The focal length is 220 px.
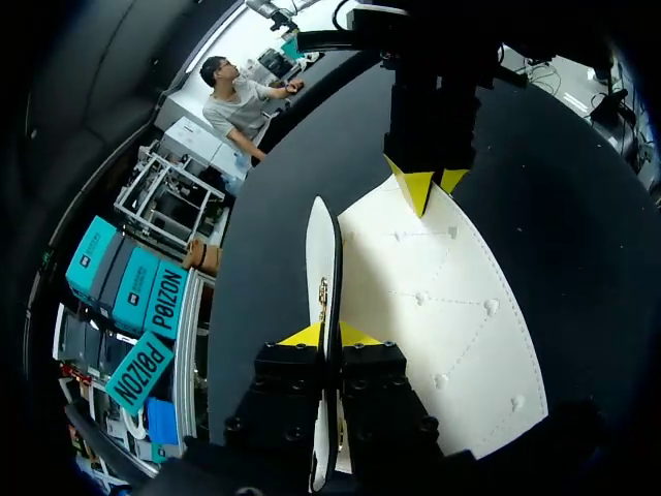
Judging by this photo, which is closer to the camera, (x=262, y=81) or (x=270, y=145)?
(x=270, y=145)

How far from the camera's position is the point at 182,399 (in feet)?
1.683

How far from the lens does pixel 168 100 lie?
284.9 centimetres

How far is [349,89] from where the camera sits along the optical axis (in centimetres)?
44.2

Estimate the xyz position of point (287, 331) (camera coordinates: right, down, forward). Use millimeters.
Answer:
(-49, 98, 235)

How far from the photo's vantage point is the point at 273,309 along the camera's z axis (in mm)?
271

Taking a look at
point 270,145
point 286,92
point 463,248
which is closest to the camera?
point 463,248

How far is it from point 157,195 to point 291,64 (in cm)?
327.7

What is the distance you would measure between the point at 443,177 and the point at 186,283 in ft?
3.432

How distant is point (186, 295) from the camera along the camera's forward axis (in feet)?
2.556

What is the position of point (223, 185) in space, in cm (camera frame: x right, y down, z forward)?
(-182.9, -103.8, 334.3)

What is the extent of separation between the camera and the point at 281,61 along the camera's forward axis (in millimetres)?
2929

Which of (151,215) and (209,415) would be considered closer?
(209,415)

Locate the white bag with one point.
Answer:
(434,311)

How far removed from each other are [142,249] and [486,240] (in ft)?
3.769

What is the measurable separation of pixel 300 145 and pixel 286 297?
360 mm

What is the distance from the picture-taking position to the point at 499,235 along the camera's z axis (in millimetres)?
125

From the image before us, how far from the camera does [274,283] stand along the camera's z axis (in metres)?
0.295
